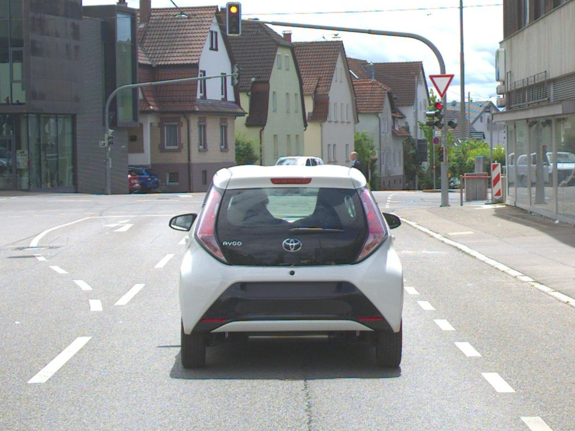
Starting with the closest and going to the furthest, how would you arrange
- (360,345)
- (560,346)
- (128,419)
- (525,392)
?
(128,419) → (525,392) → (360,345) → (560,346)

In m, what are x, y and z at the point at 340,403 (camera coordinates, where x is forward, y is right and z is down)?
(10.43, 0.33, 1.16)

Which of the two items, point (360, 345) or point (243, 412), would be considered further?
point (360, 345)

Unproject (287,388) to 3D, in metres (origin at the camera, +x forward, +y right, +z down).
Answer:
(11.17, 0.00, 1.14)

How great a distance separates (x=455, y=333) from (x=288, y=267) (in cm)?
359

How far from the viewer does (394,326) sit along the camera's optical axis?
11467 millimetres

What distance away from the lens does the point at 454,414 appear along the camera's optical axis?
9.95 m

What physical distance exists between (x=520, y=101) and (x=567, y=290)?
86.1 feet

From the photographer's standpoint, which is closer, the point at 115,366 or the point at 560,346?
the point at 115,366

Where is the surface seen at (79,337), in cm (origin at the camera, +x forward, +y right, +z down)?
(1437, -177, 104)

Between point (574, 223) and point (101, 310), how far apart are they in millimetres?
18310

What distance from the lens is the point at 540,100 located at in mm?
40258

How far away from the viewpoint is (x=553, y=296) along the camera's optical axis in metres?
18.6

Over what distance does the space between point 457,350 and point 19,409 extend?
420cm

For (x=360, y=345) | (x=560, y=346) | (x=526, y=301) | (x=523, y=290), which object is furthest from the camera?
(x=523, y=290)

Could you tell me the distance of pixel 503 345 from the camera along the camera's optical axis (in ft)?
44.6

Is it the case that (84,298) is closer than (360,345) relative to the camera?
No

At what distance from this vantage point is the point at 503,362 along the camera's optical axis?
12632mm

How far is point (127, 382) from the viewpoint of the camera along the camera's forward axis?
1167 cm

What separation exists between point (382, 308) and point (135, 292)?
808 centimetres

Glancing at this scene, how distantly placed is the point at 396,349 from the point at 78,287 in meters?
8.62

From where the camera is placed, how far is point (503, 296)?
18.5 m

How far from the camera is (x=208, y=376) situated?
11.7 metres
